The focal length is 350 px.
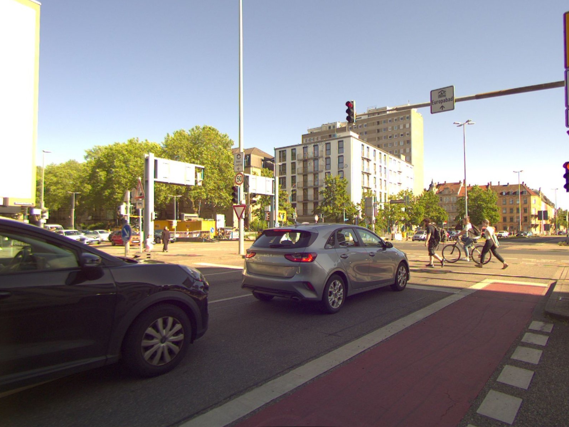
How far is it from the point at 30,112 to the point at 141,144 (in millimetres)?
54396

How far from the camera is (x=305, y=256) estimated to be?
537cm

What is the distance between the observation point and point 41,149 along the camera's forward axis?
33.3 m

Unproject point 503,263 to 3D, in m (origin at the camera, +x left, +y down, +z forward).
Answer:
(-7.43, 1.63, 11.52)

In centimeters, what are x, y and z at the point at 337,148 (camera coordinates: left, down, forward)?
(-1079, -1270, 7061)

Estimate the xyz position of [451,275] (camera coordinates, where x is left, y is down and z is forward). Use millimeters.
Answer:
(-4715, 1672, 9653)

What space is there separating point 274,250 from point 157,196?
69.6 meters

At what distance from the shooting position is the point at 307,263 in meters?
5.43

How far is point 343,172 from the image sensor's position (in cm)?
6566

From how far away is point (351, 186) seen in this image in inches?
2566

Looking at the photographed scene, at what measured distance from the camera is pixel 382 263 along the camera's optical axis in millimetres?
7006

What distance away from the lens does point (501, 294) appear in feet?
22.7

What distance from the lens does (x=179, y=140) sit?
65348 millimetres

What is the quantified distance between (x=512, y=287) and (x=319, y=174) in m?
62.1

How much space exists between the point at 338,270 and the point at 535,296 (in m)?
4.22

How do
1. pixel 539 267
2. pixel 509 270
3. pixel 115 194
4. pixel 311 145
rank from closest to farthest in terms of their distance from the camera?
1. pixel 509 270
2. pixel 539 267
3. pixel 311 145
4. pixel 115 194

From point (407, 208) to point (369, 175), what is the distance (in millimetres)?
10904

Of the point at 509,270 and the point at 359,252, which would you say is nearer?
the point at 359,252

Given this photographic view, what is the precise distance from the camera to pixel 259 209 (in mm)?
63163

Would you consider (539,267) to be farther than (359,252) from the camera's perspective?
Yes

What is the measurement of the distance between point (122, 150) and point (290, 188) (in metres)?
37.1

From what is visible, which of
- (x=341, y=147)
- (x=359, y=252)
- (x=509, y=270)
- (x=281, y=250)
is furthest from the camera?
(x=341, y=147)
